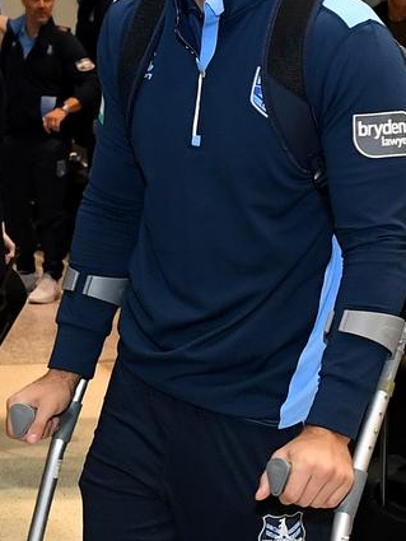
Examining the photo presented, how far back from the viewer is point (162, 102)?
2344 millimetres

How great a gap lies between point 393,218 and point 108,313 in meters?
0.60

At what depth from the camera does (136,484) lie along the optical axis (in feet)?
7.98

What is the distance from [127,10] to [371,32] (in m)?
0.43

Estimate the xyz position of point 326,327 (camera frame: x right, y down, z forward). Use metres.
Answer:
(0.18, 0.08, 2.36)

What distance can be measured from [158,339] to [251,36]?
0.47 metres

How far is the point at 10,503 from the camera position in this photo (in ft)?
17.1

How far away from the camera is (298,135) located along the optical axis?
223 centimetres

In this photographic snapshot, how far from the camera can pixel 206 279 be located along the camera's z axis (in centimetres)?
233

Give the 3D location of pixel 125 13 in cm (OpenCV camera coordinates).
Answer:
(-12, -39, 247)

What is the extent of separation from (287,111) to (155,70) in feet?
0.83

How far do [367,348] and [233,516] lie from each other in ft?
1.18

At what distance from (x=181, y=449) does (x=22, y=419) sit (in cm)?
27

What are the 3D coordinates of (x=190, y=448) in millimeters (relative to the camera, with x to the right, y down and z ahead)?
(-19, 264, 2396)

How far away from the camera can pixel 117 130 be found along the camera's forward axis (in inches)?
98.7

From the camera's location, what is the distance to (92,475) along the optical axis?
2481 millimetres

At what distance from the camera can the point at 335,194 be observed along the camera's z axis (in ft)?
7.27

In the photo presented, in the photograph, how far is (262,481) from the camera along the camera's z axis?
2169mm
